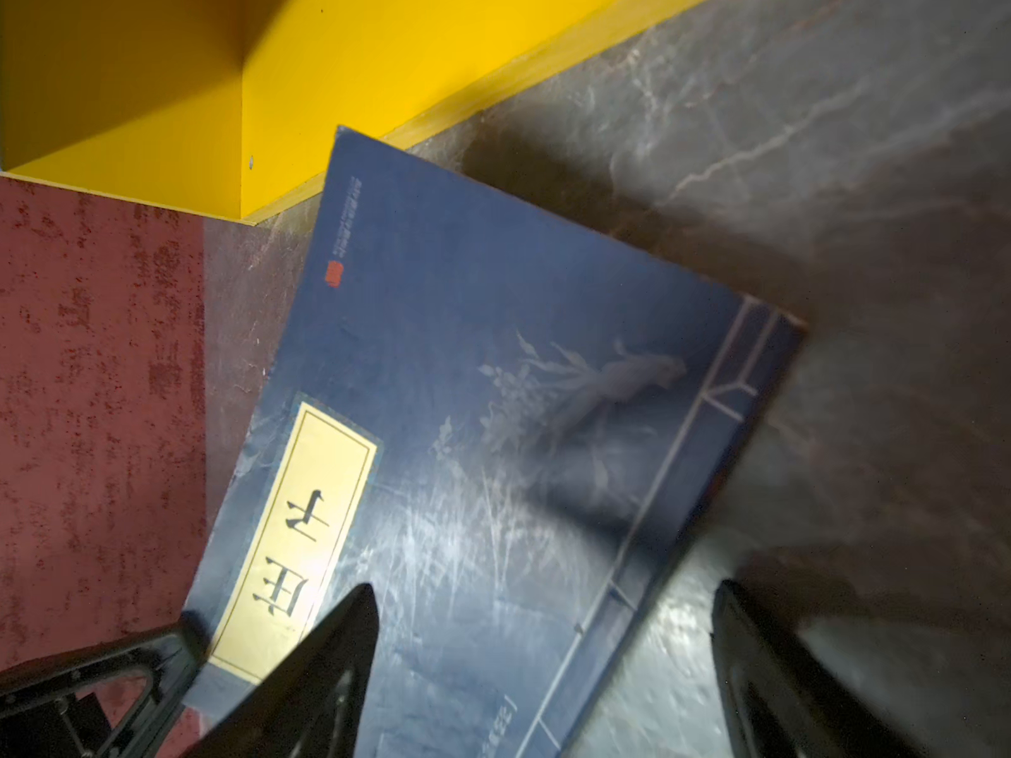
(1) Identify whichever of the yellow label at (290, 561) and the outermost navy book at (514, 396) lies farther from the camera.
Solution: yellow label
